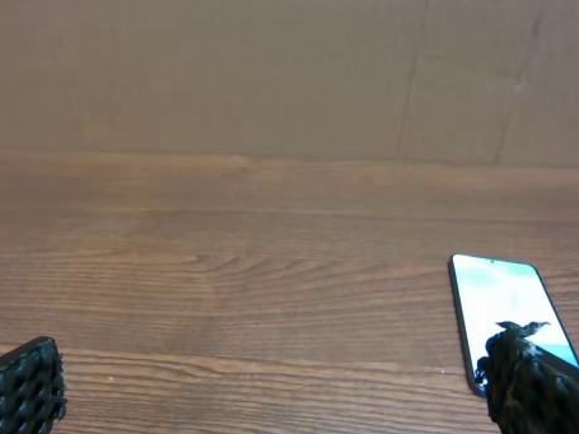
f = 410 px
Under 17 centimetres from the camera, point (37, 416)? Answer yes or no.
yes
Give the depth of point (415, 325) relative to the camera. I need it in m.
I'd say 0.338 metres.
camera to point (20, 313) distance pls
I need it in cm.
Approximately 32.2 centimetres.
